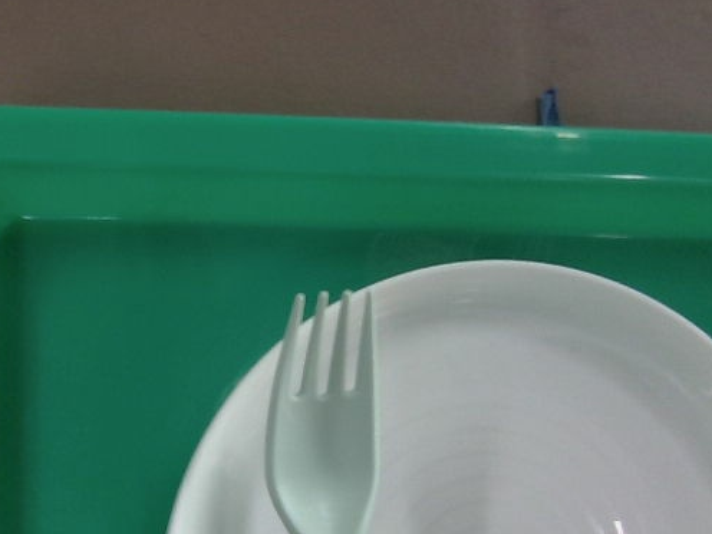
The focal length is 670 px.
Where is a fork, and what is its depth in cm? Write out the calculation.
Location: (322, 470)
Opposite edges: (264, 457), (378, 457)
Apparent size = 378 − 264 = 114 px
True size ≈ 2.5 cm
Distance from the camera = focal length × true size / apparent size = 670 × 2.5 / 114 = 14.7 cm
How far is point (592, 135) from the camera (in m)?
0.17
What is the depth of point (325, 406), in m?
0.15
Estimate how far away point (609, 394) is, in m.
0.20
